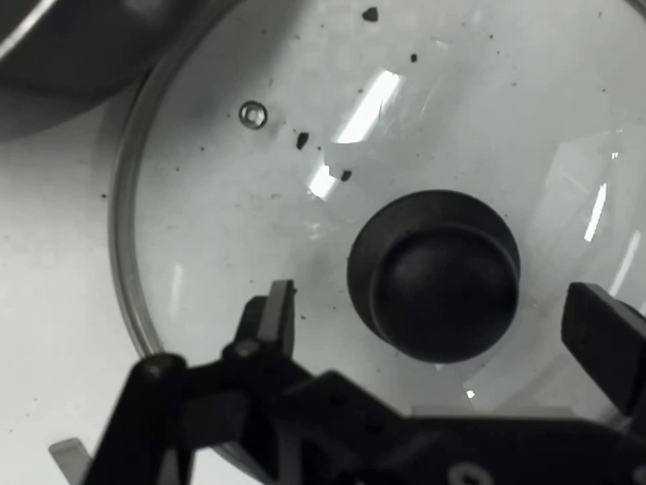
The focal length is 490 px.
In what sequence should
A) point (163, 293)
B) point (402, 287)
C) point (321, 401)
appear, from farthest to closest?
point (163, 293) > point (402, 287) > point (321, 401)

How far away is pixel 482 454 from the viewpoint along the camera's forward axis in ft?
0.276

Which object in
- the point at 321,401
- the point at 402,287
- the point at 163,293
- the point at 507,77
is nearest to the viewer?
the point at 321,401

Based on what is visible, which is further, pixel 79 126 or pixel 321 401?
pixel 79 126

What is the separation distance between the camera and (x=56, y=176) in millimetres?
212

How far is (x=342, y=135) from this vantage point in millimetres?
201

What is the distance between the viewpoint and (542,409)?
0.740 feet

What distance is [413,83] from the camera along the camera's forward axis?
7.66 inches

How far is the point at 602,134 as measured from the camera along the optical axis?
0.194 metres

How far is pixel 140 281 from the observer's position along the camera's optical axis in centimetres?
22.2

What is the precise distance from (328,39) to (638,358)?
0.493ft

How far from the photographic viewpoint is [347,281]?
0.668 ft

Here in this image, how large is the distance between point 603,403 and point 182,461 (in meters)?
0.200

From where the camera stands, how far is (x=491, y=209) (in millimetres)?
194

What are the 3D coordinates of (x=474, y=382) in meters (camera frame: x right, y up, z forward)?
(0.070, -0.064, 0.225)

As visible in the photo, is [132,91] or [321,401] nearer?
[321,401]

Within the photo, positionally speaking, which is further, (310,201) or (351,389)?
(310,201)

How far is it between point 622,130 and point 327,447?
177 mm

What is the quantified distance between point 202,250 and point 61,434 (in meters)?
0.120

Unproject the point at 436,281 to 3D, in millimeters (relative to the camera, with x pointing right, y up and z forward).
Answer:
(38, -13, 164)

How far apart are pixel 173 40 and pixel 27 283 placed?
0.440 ft

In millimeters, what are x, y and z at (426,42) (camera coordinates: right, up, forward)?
(40, 77, 191)

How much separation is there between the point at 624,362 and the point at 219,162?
160mm
